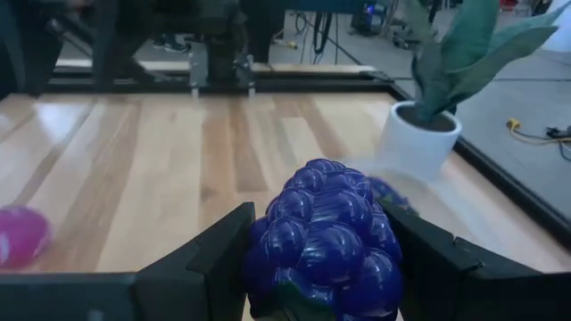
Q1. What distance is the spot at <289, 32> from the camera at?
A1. about 142.7 in

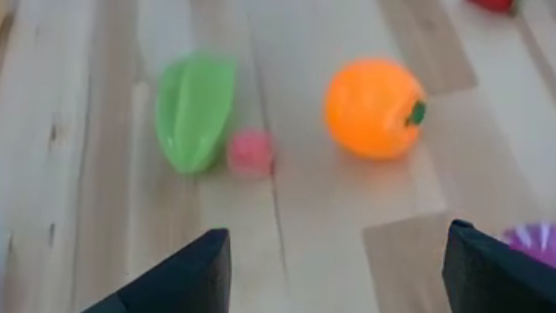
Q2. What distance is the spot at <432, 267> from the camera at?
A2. about 10.0 in

